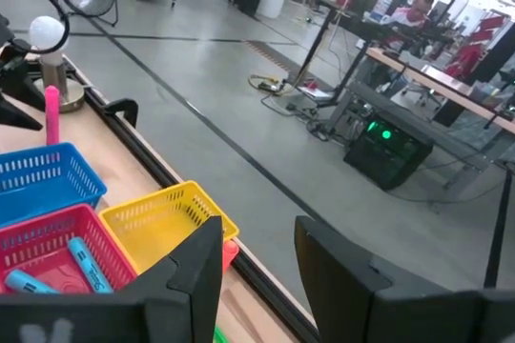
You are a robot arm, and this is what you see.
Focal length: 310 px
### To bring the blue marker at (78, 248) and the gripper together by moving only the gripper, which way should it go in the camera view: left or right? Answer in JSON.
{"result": "left"}

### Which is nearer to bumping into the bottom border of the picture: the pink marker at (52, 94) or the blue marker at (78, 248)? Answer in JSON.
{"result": "the blue marker"}

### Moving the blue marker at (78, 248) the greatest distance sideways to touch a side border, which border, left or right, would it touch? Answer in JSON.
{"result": "right"}

